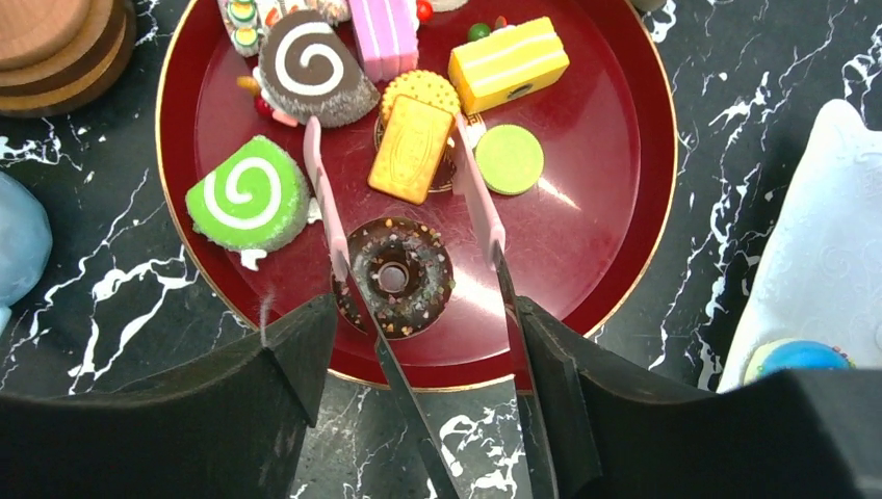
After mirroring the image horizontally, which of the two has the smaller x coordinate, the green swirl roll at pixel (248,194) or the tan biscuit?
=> the tan biscuit
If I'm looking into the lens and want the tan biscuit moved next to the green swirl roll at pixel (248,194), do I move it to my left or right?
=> right
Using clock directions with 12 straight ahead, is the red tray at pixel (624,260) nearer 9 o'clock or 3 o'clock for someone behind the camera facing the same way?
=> 3 o'clock
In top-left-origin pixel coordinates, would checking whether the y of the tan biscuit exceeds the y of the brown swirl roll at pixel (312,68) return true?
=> yes
